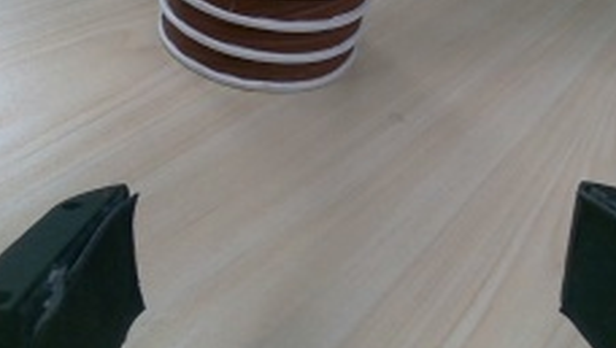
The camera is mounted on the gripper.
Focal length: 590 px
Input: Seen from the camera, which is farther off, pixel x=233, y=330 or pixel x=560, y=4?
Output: Pixel x=560, y=4.
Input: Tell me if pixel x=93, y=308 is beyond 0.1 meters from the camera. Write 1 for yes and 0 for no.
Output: 0
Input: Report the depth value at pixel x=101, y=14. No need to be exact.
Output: Approximately 0.25 meters.
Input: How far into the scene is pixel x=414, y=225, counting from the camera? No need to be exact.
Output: Approximately 0.20 meters.
